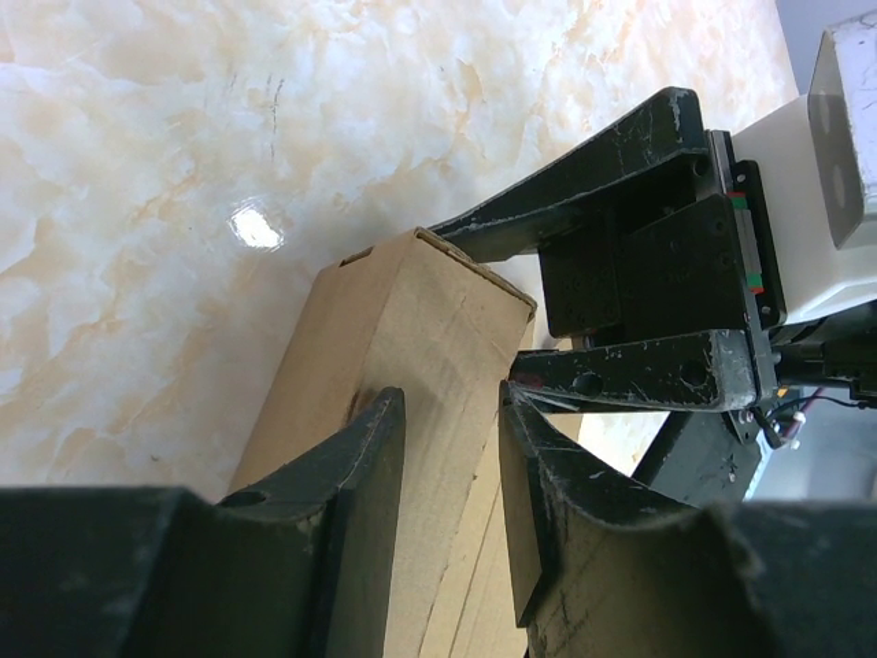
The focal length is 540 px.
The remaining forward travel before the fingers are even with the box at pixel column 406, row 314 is 2cm.
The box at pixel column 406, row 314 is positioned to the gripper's left.
